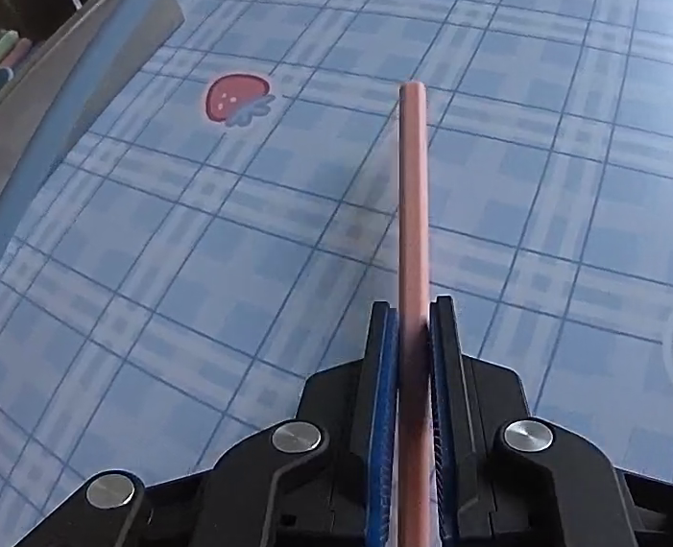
**Compare the reddish-pink chopstick near (410,198) with the surface at (195,31): which one is closer to the camera?**
The reddish-pink chopstick near (410,198)

**If you measured straight from the reddish-pink chopstick near (410,198) to the surface at (634,384) with a ruler, what would you get? Use cm. A rough figure will do.**
7 cm

**Depth of the surface at (265,178) from the viewer? Use cm. A rough figure will do.**
18 cm

**The surface at (634,384) vs the surface at (505,252): is the first one nearer the camera? Reply YES or NO.**
YES

